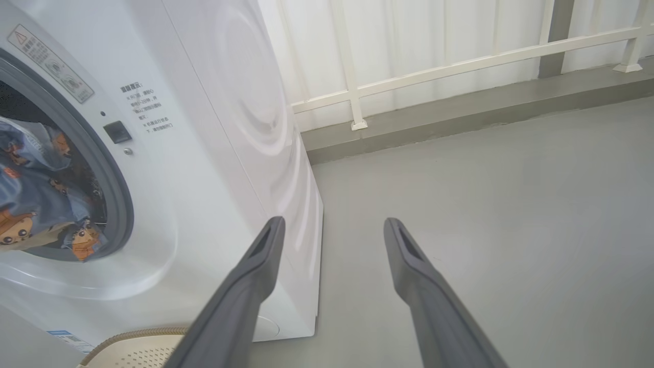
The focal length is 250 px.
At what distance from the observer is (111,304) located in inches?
17.16

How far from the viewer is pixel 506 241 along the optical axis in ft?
1.904

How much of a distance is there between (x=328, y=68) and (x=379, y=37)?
23.7cm

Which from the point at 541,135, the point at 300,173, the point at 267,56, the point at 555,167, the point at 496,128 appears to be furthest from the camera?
the point at 496,128

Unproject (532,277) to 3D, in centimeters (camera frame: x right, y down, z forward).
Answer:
(41.9, 15.1, 49.7)

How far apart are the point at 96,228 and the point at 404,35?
45.86 inches

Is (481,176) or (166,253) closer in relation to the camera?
(166,253)

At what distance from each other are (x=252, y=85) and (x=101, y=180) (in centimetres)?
25.1

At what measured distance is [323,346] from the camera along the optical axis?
1.637 ft

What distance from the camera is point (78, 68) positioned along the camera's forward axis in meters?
0.231

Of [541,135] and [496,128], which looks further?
[496,128]

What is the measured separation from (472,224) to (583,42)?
976mm

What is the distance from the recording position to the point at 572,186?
65.3 centimetres

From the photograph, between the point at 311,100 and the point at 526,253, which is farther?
the point at 311,100

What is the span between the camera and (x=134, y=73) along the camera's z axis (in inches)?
8.55

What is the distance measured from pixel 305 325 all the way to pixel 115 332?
399 millimetres

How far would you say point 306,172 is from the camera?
0.696 meters

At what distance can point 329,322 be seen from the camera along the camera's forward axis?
536mm

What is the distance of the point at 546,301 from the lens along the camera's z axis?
0.454m

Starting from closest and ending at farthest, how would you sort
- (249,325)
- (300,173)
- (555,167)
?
(249,325) < (300,173) < (555,167)

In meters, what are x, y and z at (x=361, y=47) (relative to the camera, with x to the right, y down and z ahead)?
(0.149, -0.649, 1.036)

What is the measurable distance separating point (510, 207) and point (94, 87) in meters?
0.841

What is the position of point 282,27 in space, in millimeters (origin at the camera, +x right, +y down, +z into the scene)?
(-180, -720, 1016)
